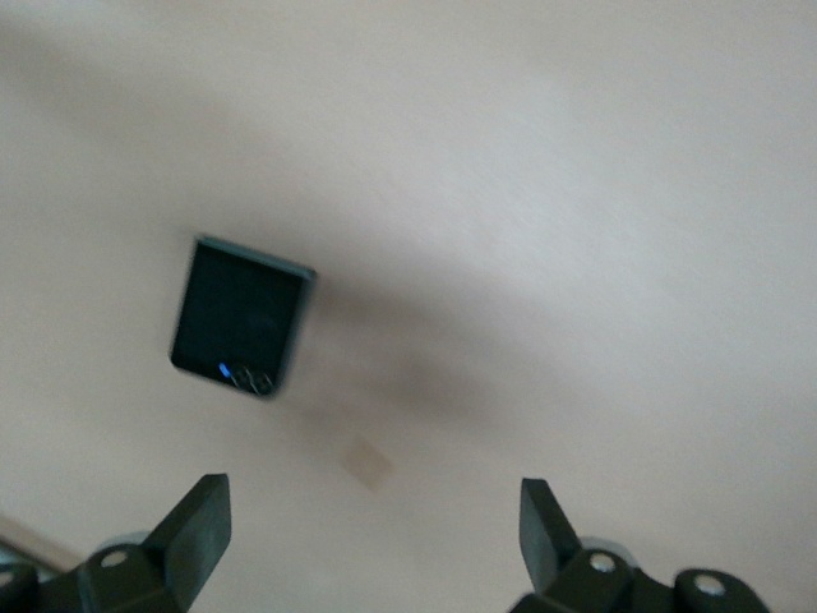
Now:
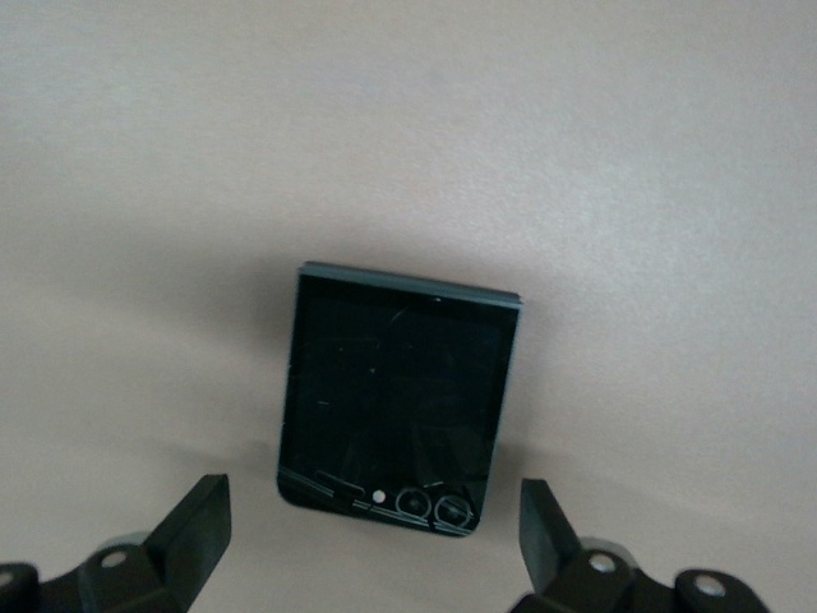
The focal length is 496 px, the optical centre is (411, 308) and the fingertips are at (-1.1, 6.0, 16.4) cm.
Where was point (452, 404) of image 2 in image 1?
[267, 324]
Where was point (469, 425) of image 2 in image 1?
[274, 336]
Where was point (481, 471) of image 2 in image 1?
[278, 362]
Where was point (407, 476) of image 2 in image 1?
[240, 359]
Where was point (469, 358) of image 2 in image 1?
[278, 300]
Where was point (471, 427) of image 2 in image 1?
[275, 337]
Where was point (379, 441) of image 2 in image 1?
[227, 338]
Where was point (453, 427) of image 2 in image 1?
[266, 337]
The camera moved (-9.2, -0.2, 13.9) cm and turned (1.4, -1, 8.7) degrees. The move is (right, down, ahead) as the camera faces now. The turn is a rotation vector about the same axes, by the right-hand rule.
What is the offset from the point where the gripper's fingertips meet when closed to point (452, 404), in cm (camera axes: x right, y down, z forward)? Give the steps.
Match in image 1: (267, 324)
Lens distortion: small
Without the rotation = (267, 324) rotated by (-1.4, 1, -8.7) degrees = (281, 357)
Disparity in x = 281 - 452 = -171 px
Pixels from centre = 281 - 411 = -130 px
Depth = (focal length · move right - pixels from centre · move ahead) / disparity = (496 · (-9.2) - (-130) · 13.9) / (-171) = (-4563.2 - (-1807)) / (-171) = -2756.2 / (-171) = 16.1 cm
Right of the camera = (x - centre x) · depth / focal length = (452 - 411) · 16.1 / 496 = 1.3 cm
Down from the camera = (y - centre y) · depth / focal length = (404 - 308) · 16.1 / 496 = 3.1 cm
From the fingertips = (right, down, depth) - fingertips = (1.3, 3.1, 16.1) - (-1.1, 6.0, 16.4) = (2.4, -2.9, -0.3) cm
Between the fingers? no
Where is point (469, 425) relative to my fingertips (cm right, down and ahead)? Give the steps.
Match in image 1: (274, 336)
Lens distortion: small
Without the rotation = (274, 336) rotated by (-1.4, 1, -8.7) degrees = (290, 368)
Disparity in x = 290 - 469 = -179 px
Pixels from centre = 290 - 411 = -121 px
Depth = (focal length · move right - pixels from centre · move ahead) / disparity = (496 · (-9.2) - (-121) · 13.9) / (-179) = (-4563.2 - (-1681.9)) / (-179) = -2881.3 / (-179) = 16.1 cm
Right of the camera = (x - centre x) · depth / focal length = (469 - 411) · 16.1 / 496 = 1.9 cm
Down from the camera = (y - centre y) · depth / focal length = (425 - 308) · 16.1 / 496 = 3.8 cm
From the fingertips = (right, down, depth) - fingertips = (1.9, 3.8, 16.1) - (-1.1, 6.0, 16.4) = (3.0, -2.2, -0.3) cm
Between the fingers? no
